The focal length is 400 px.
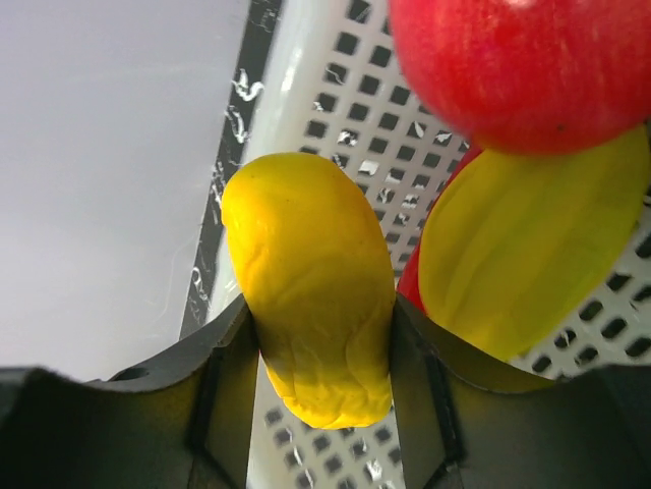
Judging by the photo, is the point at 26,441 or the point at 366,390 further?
the point at 366,390

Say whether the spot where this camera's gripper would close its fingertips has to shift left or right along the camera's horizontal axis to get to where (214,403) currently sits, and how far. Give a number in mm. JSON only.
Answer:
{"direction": "left", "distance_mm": 21}

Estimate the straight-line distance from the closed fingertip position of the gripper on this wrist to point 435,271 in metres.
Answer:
0.047

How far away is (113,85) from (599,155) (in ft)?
1.222

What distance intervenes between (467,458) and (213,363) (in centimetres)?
5.1

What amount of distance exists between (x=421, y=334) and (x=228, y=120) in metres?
0.376

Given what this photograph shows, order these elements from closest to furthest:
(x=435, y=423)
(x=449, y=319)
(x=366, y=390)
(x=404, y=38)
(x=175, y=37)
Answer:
(x=435, y=423)
(x=404, y=38)
(x=366, y=390)
(x=449, y=319)
(x=175, y=37)

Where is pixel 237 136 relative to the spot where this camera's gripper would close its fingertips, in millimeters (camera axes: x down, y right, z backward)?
(-133, -91, -251)

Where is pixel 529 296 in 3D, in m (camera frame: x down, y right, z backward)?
(0.017, 0.071, -0.141)

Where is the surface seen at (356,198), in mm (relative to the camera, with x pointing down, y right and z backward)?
(-15, 8, -115)

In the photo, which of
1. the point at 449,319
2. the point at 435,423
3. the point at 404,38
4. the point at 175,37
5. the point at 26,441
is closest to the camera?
the point at 26,441

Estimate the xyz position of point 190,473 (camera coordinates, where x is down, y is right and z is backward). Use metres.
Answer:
(0.040, -0.025, -0.070)

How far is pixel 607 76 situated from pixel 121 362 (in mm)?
637

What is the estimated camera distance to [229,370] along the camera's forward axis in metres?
0.091

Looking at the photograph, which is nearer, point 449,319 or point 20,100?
point 449,319

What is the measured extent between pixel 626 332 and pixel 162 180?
0.420 m

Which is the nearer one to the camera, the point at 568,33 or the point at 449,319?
the point at 568,33

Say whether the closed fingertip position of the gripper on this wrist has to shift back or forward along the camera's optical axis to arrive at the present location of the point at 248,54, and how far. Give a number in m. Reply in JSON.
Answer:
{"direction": "forward", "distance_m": 0.223}

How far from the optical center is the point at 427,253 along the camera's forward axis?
16.4 cm

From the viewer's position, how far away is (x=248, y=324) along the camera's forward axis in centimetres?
11.6

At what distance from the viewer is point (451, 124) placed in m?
0.106

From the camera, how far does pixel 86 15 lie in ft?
1.007

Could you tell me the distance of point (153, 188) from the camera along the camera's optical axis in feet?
1.411

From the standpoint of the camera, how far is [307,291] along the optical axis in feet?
0.363

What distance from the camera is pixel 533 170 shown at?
0.425ft

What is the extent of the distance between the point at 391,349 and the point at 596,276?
7.5 cm

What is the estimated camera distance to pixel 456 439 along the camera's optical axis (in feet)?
0.216
